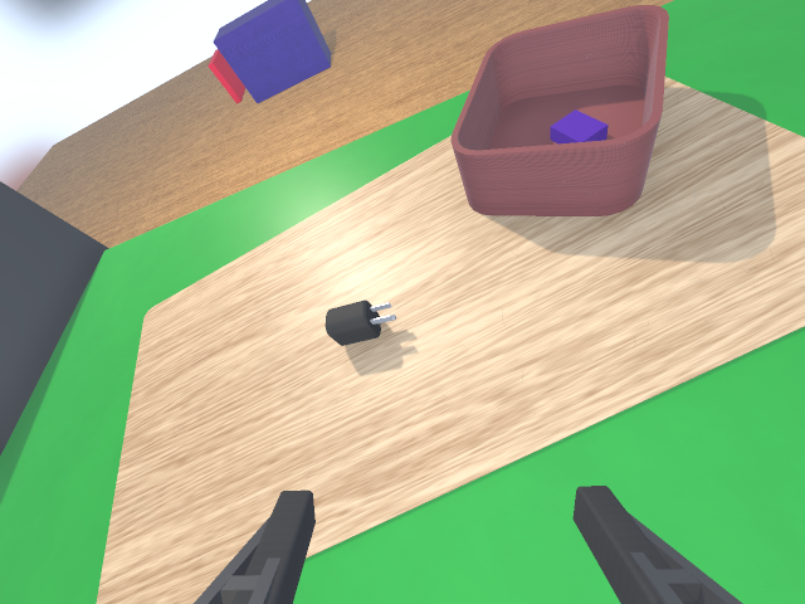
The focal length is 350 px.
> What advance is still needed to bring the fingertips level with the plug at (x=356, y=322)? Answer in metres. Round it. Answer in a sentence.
Along where the gripper points, the separation between its tips and the plug at (x=356, y=322) is 0.21 metres.
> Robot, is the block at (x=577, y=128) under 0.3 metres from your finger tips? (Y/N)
N
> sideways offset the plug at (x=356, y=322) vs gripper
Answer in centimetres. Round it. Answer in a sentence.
I need to move sideways to line up with the plug at (x=356, y=322), and the move is 5 centimetres to the left.
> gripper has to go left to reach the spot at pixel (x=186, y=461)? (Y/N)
Y
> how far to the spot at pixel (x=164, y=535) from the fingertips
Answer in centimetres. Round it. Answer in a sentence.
Distance from the claw tips to the spot at pixel (x=164, y=535) is estimated at 33 centimetres.
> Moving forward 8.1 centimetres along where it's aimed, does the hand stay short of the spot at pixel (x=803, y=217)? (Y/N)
Y
